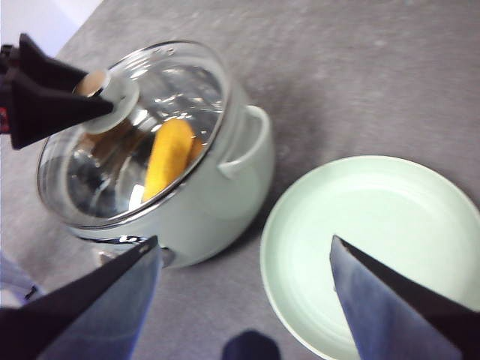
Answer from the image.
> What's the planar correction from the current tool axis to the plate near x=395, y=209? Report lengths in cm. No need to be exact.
Shift 15 centimetres right and 8 centimetres down.
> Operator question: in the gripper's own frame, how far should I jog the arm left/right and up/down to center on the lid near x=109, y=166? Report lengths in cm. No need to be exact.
It's 18 centimetres left and 7 centimetres down.
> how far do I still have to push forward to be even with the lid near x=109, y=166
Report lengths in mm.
309 millimetres.
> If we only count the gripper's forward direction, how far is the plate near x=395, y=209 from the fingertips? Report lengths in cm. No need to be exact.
Approximately 19 centimetres.
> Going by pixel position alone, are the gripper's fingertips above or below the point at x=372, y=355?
In the picture, the gripper's fingertips are above the point at x=372, y=355.
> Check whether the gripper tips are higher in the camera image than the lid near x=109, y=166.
No.
